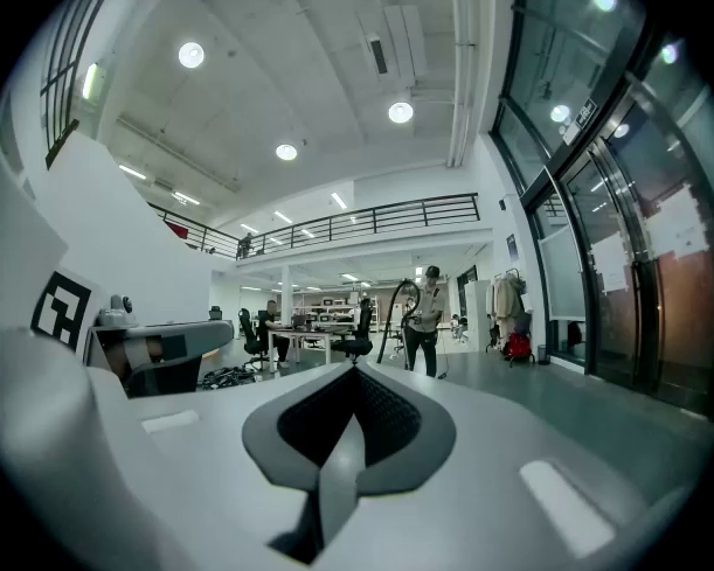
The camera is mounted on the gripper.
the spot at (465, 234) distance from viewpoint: 10.7 ft.
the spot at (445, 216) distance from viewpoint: 12.0 ft.
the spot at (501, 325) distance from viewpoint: 7.8 ft.
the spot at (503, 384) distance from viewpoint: 5.2 ft.
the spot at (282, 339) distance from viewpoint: 10.2 ft.
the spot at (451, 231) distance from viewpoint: 10.9 ft.
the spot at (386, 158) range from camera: 13.3 ft.
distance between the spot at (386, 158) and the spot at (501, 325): 15.4 ft.
